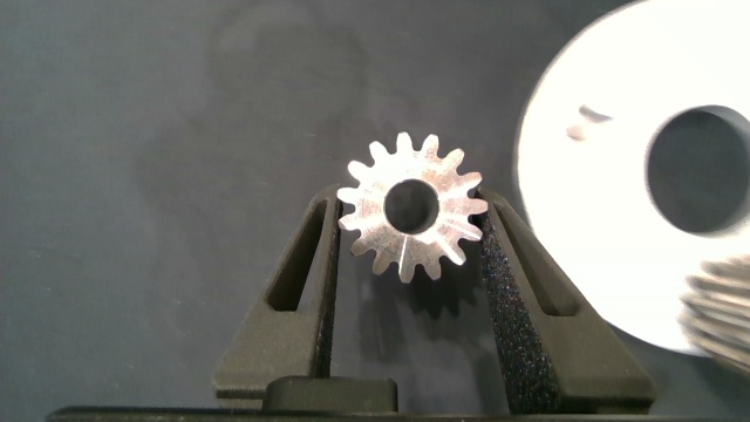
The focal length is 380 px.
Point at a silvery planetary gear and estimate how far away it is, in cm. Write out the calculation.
Location: (413, 182)
Edge pixels: (355, 209), (486, 203)
Size in the image = √((486 − 355)² + (209 − 203)²) = 131 px
Physical size ≈ 3.7 cm
Distance = focal length × physical size / size in the image = 380 × 3.7 / 131 = 10.7 cm
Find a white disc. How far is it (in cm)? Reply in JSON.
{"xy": [654, 63], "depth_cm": 14.8}
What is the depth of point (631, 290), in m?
0.144
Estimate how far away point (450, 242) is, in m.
0.107
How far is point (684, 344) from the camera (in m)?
0.143
